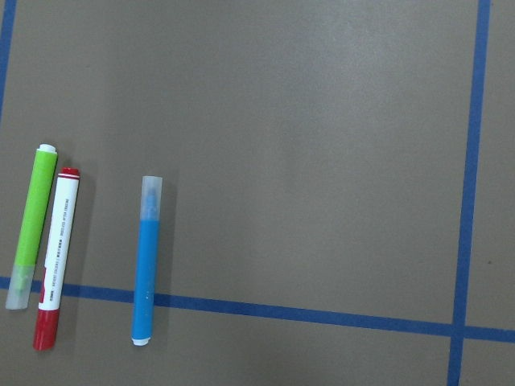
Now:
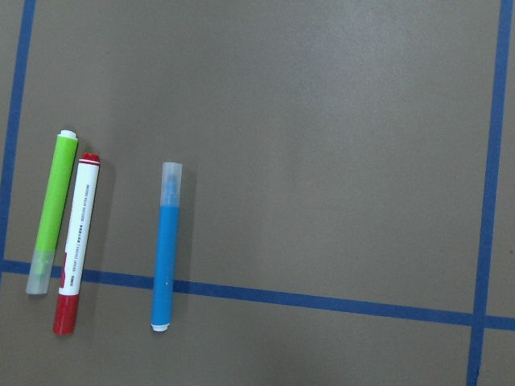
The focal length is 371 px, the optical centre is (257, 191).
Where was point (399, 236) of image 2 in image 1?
[379, 248]
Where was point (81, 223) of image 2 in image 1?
[61, 238]
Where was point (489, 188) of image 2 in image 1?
[467, 199]
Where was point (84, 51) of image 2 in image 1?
[63, 64]
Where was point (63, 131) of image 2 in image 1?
[42, 145]
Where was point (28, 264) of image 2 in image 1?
[8, 278]
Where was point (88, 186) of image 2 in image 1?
[67, 200]
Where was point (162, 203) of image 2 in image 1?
[142, 217]
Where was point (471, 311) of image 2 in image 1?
[450, 322]
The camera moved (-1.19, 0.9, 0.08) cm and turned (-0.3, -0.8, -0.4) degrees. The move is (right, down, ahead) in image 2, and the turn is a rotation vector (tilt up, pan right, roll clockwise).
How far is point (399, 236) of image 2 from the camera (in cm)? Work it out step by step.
In image 1: (379, 248)
Lens distortion: small
Corrected for the turn = (379, 248) rotated by (0.3, 0.8, 0.4) degrees = (384, 247)
Parallax in x = 384 - 399 = -15 px
Pixels from centre = 384 - 257 = 127 px
Depth = (focal length · move right - pixels from centre · move ahead) / parallax = (371 · (-1.19) - 127 · 0.08) / (-15) = (-441.49 - 10.16) / (-15) = -451.65 / (-15) = 30.1 cm
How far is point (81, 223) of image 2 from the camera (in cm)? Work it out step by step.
In image 1: (61, 238)
Lens distortion: small
Corrected for the turn = (61, 238) rotated by (0.3, 0.8, 0.4) degrees = (67, 234)
Parallax in x = 67 - 81 = -14 px
Pixels from centre = 67 - 257 = -190 px
Depth = (focal length · move right - pixels from centre · move ahead) / parallax = (371 · (-1.19) - (-190) · 0.08) / (-14) = (-441.49 - (-15.2)) / (-14) = -426.29 / (-14) = 30.4 cm
